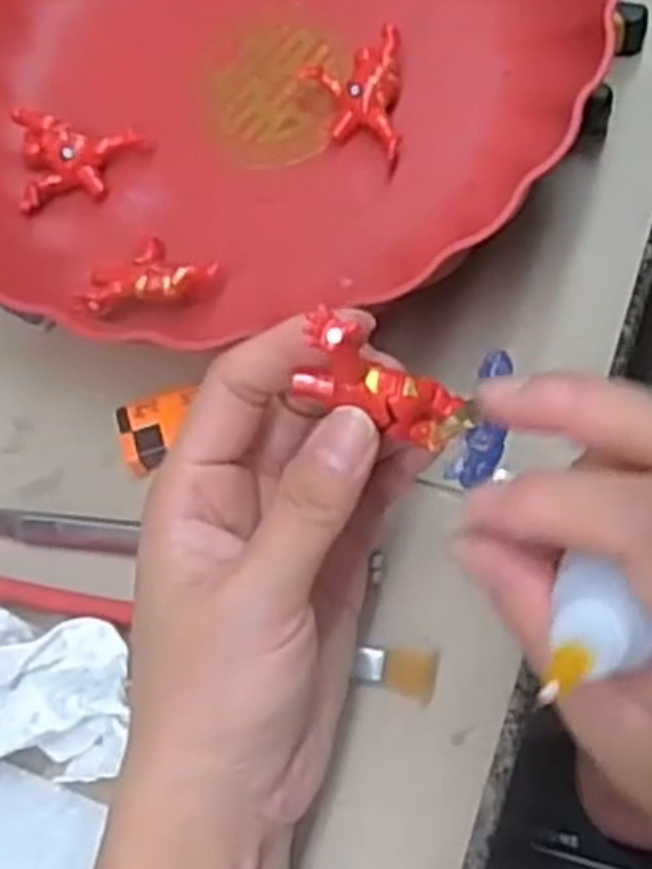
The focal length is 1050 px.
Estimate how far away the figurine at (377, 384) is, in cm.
25.8
